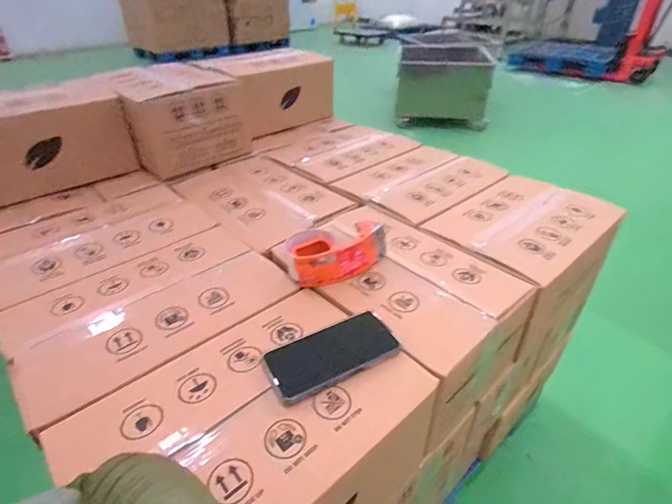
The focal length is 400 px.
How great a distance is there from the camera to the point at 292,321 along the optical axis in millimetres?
565

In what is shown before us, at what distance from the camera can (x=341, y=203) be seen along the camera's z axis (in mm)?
837

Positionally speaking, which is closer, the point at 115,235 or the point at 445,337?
the point at 445,337

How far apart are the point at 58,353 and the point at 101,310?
8.4 centimetres

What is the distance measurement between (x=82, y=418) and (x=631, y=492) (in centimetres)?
136.2

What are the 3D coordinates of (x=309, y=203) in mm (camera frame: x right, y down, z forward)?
(-54, -100, 831)

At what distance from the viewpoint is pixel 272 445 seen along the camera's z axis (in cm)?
41.4

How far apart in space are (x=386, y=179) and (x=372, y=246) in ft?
1.140

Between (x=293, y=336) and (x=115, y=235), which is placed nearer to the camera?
(x=293, y=336)

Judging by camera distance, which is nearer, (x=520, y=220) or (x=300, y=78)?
(x=520, y=220)

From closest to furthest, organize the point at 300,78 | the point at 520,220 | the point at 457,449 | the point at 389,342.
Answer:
the point at 389,342 < the point at 457,449 < the point at 520,220 < the point at 300,78

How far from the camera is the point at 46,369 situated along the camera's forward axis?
1.602 feet

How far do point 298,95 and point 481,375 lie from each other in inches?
38.24

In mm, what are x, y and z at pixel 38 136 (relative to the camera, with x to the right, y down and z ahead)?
(-652, -253, 879)

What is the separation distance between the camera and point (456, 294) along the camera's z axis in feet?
1.938

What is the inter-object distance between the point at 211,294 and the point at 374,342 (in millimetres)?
265

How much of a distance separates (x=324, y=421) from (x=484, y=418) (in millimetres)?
437

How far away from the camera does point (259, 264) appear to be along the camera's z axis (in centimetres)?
66.7

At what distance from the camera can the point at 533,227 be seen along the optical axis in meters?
0.765

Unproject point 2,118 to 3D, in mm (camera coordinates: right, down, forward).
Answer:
(-664, -266, 797)

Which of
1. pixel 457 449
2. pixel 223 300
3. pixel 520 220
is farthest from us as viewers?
pixel 520 220

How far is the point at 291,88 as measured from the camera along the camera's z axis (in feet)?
3.906

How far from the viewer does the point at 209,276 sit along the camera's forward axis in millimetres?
643
